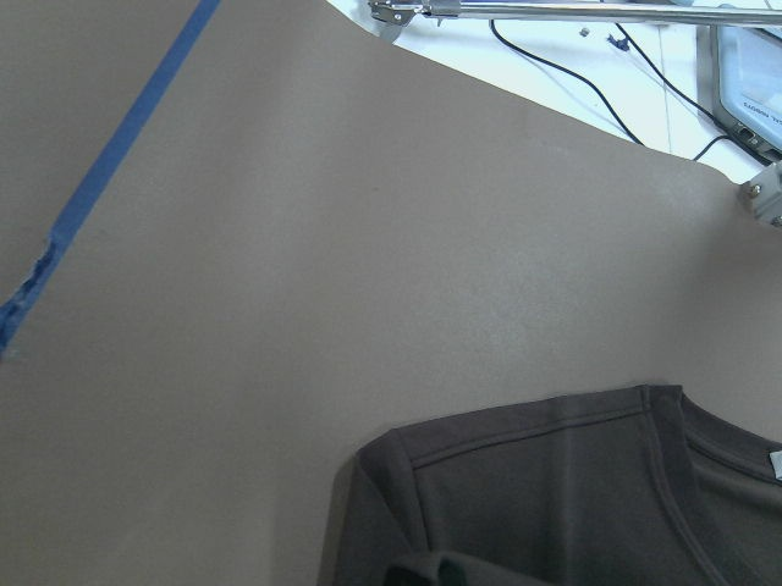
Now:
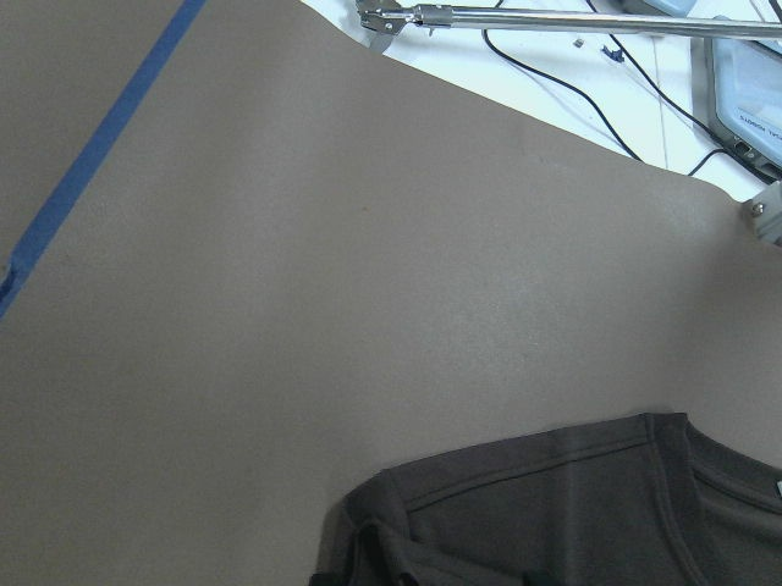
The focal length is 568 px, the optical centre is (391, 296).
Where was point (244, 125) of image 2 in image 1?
[262, 110]
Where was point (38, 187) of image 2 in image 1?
[72, 168]
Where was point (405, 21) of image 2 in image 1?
[413, 12]
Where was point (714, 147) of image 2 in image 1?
[718, 133]
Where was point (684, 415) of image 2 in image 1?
[679, 387]
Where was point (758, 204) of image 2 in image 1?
[755, 185]
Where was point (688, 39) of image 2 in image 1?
[694, 28]
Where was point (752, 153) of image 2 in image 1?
[755, 139]
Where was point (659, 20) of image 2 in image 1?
[664, 8]
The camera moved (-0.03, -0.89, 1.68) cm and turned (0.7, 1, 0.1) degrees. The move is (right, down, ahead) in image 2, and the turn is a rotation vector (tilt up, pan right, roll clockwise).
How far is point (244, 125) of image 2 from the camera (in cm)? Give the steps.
Match in image 1: (262, 110)
Lens distortion: small
Without the rotation = (262, 110) rotated by (-0.7, -1, -0.1) degrees = (252, 117)
Parallax in x = 252 - 244 = 8 px, too small to triangulate
Estimated depth ≈ 28.3 cm
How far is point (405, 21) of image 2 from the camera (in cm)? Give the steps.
Match in image 1: (413, 12)
Lens distortion: small
Without the rotation = (413, 12) rotated by (-0.7, -1, -0.1) degrees = (402, 21)
Parallax in x = 402 - 405 = -3 px, too small to triangulate
Estimated depth ≈ 49.9 cm
